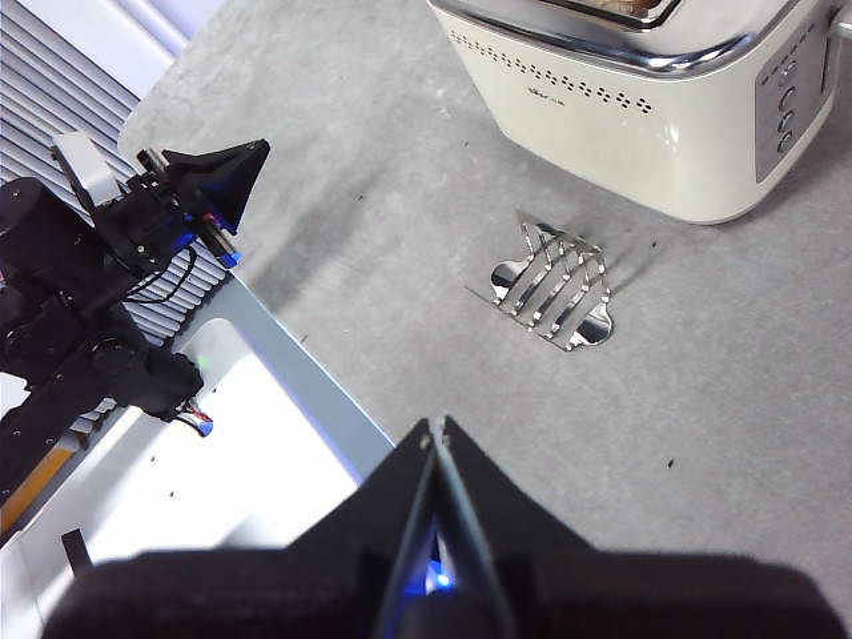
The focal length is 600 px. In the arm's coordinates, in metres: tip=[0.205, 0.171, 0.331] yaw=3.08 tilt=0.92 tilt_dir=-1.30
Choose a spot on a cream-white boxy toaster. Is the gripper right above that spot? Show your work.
Cream-white boxy toaster: at (682, 105)
Going straight down, the gripper lands at: (625, 579)
Gap right in the picture ≈ 0.076 m
Gap up in the picture ≈ 0.220 m
Picture right, in the arm's axes = (cos(yaw), sin(yaw)) = (cos(3.08), sin(3.08)) = (-0.998, 0.062)
Picture up, in the arm's axes = (-sin(yaw), cos(yaw)) = (-0.062, -0.998)
Move = gap right · picture right + gap up · picture up = 0.076 · (-0.998, 0.062) + 0.220 · (-0.062, -0.998) = (-0.089, -0.215) m
Goal = tip + move = (0.205, 0.171) + (-0.089, -0.215) = (0.116, -0.044) m
Distance to move = √((-0.089)² + (-0.215)²) = 0.233 m
Lined up (within 0.02 m)? 0.233 ≥ 0.02, so no
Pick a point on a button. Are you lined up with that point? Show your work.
Button: at (788, 119)
Going straight down, the gripper lands at: (625, 579)
Gap right in the picture ≈ 0.137 m
Gap up in the picture ≈ 0.244 m
Picture right, in the arm's axes = (cos(yaw), sin(yaw)) = (cos(3.08), sin(3.08)) = (-0.998, 0.062)
Picture up, in the arm's axes = (-sin(yaw), cos(yaw)) = (-0.062, -0.998)
Move = gap right · picture right + gap up · picture up = 0.137 · (-0.998, 0.062) + 0.244 · (-0.062, -0.998) = (-0.152, -0.235) m
Goal = tip + move = (0.205, 0.171) + (-0.152, -0.235) = (0.053, -0.064) m
Distance to move = √((-0.152)² + (-0.235)²) = 0.280 m
Lined up (within 0.02 m)? 0.280 ≥ 0.02, so no
